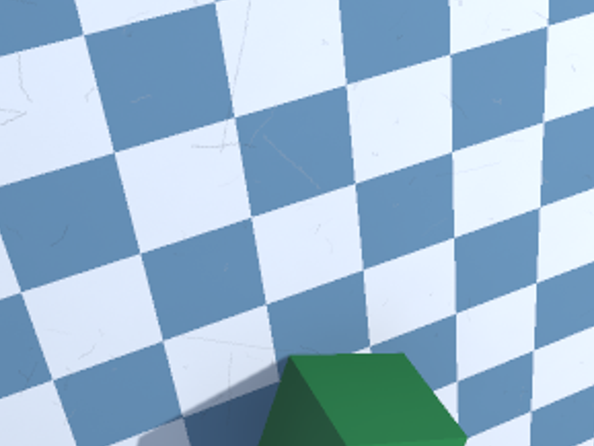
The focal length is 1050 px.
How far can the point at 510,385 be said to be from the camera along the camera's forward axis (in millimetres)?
408

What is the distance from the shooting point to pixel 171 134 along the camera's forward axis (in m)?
0.291

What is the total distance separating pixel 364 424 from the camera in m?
0.328

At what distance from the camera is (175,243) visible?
0.310m

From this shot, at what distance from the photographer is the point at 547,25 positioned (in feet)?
1.056

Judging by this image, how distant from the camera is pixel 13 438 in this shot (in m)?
0.324

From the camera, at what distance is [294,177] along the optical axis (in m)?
0.315
